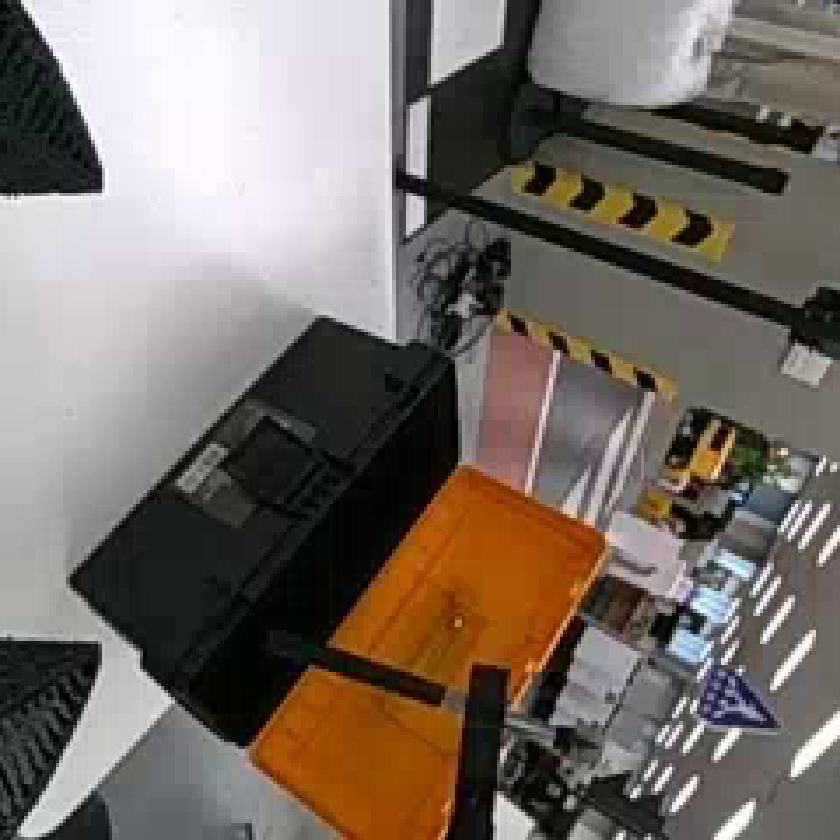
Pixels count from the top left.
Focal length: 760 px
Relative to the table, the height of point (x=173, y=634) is 4.7 inches.
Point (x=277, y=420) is 2.2 inches above the table.
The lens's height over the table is 15.7 inches.
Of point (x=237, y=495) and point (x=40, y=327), point (x=40, y=327) is lower.
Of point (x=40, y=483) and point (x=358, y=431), point (x=358, y=431) is higher.
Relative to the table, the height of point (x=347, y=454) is 5.2 inches.
